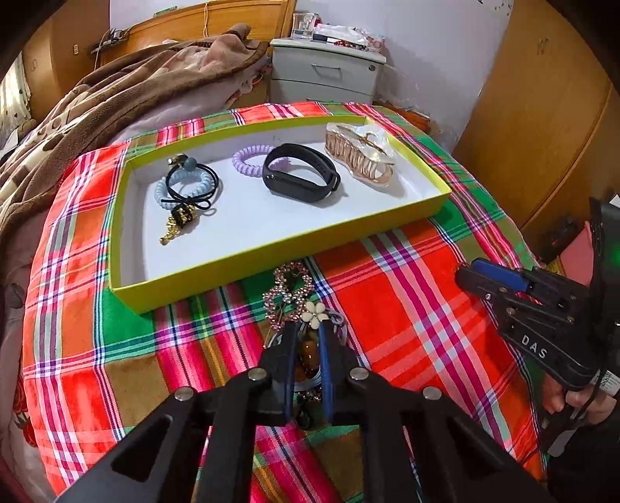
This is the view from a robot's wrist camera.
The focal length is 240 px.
How far is point (457, 99) from where the picture was taken? Measure in meters.
=> 0.868
How far does the camera sit from the plaid cloth near (407, 290)? Measure in meters. If something is missing from the image, reply None.
=> 0.164
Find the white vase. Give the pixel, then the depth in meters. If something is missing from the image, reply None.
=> None
Give a pixel on the shallow yellow box, and its distance along the optical axis in meters. If something is missing from the image, reply None.
=> (271, 248), 0.134 metres
